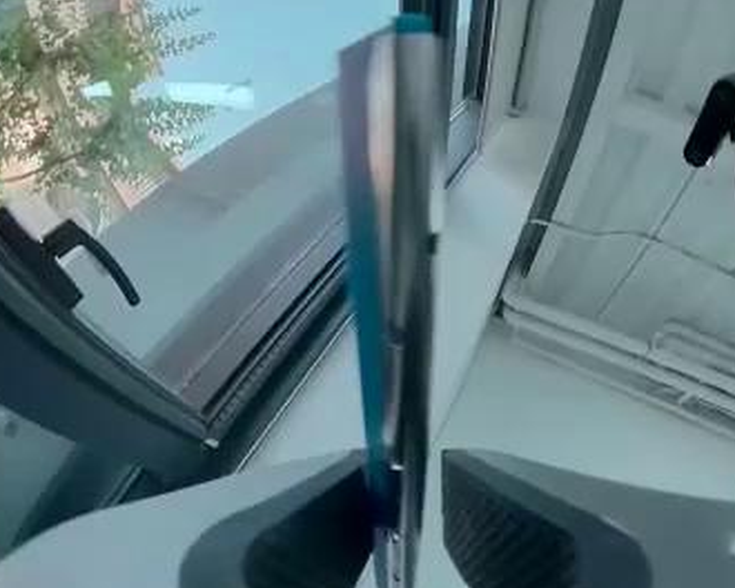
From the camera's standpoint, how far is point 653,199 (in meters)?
1.31

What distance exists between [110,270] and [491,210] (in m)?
0.78

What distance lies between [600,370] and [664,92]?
1765mm

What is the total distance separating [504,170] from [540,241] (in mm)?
989

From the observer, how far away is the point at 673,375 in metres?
1.59

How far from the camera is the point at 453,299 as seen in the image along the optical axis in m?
0.64

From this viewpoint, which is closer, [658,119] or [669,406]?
[658,119]

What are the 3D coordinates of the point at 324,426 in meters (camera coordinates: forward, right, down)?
(0.513, -0.070, 0.209)

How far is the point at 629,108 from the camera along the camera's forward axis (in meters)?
0.99

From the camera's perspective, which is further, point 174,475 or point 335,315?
point 335,315

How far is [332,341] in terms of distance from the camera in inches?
23.05

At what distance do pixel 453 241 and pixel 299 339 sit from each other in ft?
1.32

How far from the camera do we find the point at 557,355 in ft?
6.89

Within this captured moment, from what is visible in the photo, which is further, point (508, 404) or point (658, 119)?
point (508, 404)

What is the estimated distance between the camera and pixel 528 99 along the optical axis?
1.10 meters

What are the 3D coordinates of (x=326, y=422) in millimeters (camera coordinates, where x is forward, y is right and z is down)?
(518, -67, 203)

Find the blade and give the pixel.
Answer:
(397, 263)

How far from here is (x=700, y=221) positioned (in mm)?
1222
